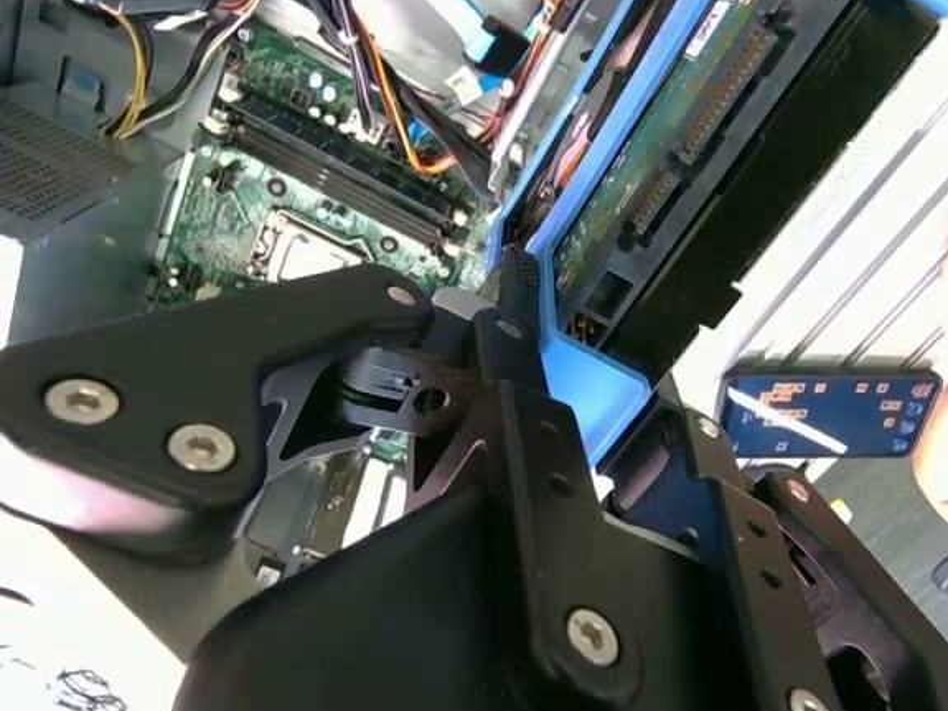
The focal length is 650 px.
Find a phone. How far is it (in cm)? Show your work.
Pixel: (779, 414)
Opposite edges: (719, 415), (929, 413)
Apparent span = √((929 − 719)² + (415 − 413)²) = 210 px
Actual span ≈ 16.2 cm
Distance = focal length × actual span / apparent span = 650 × 16.2 / 210 = 50.1 cm
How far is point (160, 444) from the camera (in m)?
0.065
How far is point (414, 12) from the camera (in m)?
0.364
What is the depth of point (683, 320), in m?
0.131
